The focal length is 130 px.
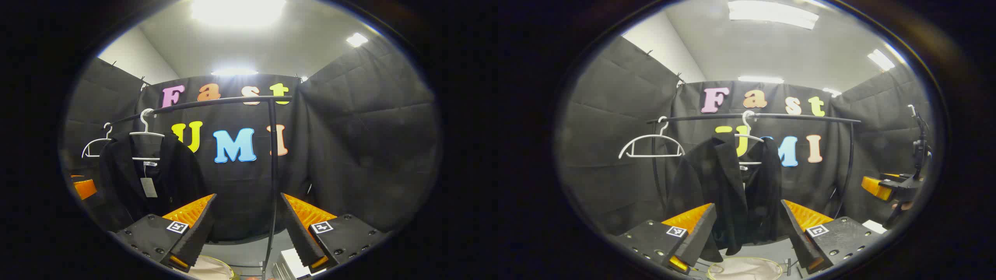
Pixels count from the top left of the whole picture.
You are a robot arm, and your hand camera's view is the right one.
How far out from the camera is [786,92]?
45.93 inches

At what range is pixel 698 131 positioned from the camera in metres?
1.23

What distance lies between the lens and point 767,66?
2807 mm

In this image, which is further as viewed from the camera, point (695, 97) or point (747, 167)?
point (695, 97)

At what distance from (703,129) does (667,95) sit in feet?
2.43

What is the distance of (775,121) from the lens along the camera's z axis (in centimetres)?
114.3

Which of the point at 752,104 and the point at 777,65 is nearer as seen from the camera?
the point at 752,104

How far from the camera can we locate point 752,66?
113.98 inches

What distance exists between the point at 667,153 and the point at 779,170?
3.809ft

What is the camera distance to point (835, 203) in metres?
0.73

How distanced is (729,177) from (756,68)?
12.064 feet

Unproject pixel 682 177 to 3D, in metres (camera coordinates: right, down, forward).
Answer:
(-0.167, 0.104, 0.279)

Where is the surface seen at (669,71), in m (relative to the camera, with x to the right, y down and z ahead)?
(-1.049, -1.085, 1.188)

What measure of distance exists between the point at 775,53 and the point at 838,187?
10.614ft

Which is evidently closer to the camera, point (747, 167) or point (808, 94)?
point (747, 167)

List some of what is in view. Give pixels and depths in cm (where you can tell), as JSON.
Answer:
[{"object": "hamper", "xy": [745, 270]}, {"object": "empty white hanger", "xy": [651, 145]}, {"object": "black jacket", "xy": [727, 183], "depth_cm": 32.5}, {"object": "dark rail", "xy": [794, 116]}]

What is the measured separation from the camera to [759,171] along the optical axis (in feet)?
1.40

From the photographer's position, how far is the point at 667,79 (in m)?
1.18
